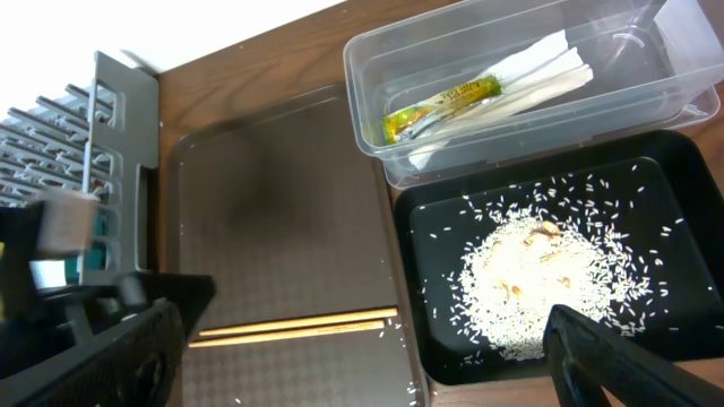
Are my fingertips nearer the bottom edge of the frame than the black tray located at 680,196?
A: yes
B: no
A

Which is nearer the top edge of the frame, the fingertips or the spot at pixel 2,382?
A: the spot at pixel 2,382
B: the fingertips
B

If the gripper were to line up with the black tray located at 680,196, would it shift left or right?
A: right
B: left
A

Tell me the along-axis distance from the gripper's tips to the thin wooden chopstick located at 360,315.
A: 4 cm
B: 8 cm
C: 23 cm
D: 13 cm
C

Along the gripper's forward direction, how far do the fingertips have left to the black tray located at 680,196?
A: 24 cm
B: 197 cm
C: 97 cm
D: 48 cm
A

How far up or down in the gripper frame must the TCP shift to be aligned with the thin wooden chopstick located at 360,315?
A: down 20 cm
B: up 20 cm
A

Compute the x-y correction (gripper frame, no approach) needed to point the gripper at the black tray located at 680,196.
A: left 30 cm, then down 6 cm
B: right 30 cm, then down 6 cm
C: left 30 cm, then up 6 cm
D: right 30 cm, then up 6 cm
B

